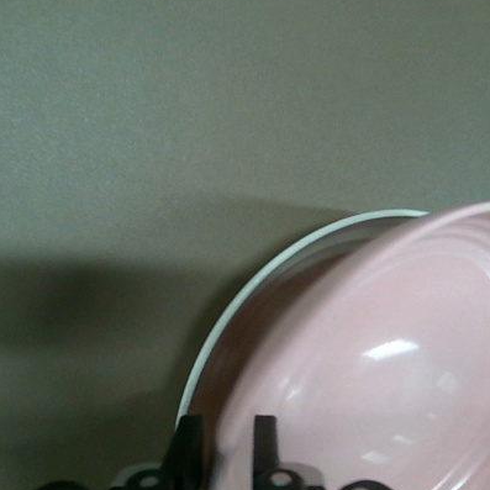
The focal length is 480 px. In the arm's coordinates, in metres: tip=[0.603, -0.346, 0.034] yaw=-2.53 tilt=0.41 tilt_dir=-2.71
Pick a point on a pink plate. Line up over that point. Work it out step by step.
Pink plate: pixel (415, 357)
Spot straight below the gripper: (228, 444)
Offset right in the picture ~ 0.086 m
Offset up in the picture ~ 0.016 m
Picture right, in the arm's axes = (cos(yaw), sin(yaw)) = (cos(-2.53), sin(-2.53)) = (-0.819, -0.574)
Picture up, in the arm's axes = (-sin(yaw), cos(yaw)) = (0.574, -0.819)
Move = offset right * picture right + offset up * picture up = 0.086 * (-0.819, -0.574) + 0.016 * (0.574, -0.819) = (-0.061, -0.062) m
New position = tip + move = (0.603, -0.346) + (-0.061, -0.062) = (0.542, -0.408) m
Distance to move = sqrt((-0.061)**2 + (-0.062)**2) = 0.087 m
Lined up before moving (within 0.02 m)? 0.087 >= 0.02, so no
